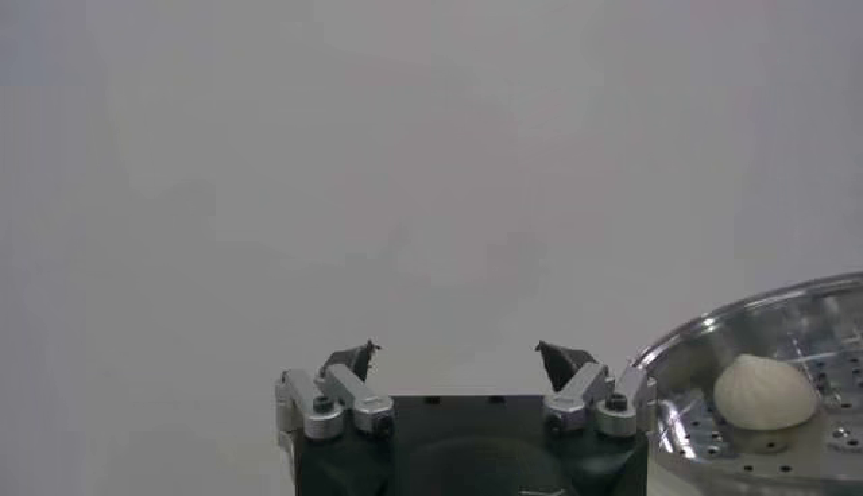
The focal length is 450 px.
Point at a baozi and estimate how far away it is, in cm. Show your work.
Location: (763, 390)
Edges: (761, 430), (771, 358)
Size in pixels = √((771 − 761)² + (430 − 358)²) = 73 px
True size ≈ 6.4 cm
Depth = focal length × true size ÷ size in pixels = 450 × 6.4 ÷ 73 = 39.5 cm
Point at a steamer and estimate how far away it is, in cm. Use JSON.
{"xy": [755, 309], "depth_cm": 44.4}
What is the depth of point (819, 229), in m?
0.605
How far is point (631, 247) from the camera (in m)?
0.583
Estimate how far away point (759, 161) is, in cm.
59.5
